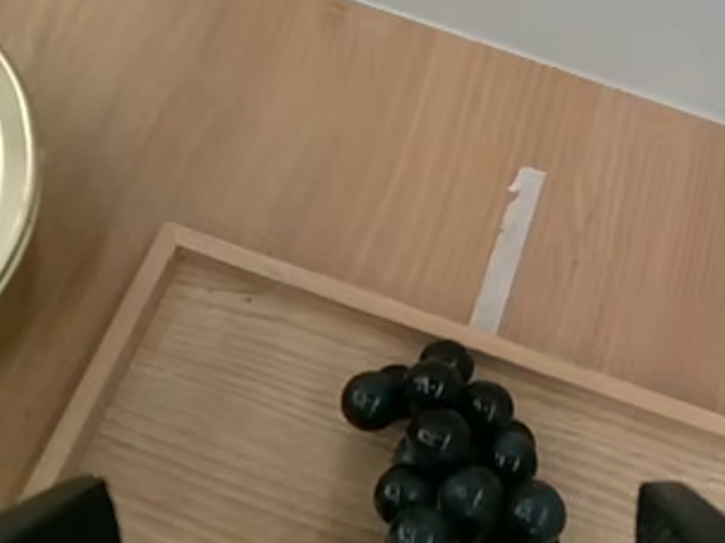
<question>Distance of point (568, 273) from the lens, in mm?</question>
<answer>391 mm.</answer>
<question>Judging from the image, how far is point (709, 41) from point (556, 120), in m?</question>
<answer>0.077 m.</answer>
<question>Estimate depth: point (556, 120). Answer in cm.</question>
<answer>42.3 cm.</answer>
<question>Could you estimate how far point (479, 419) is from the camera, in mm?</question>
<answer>318 mm.</answer>
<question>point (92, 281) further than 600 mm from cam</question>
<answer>No.</answer>
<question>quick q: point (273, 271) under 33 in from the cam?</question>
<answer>Yes.</answer>
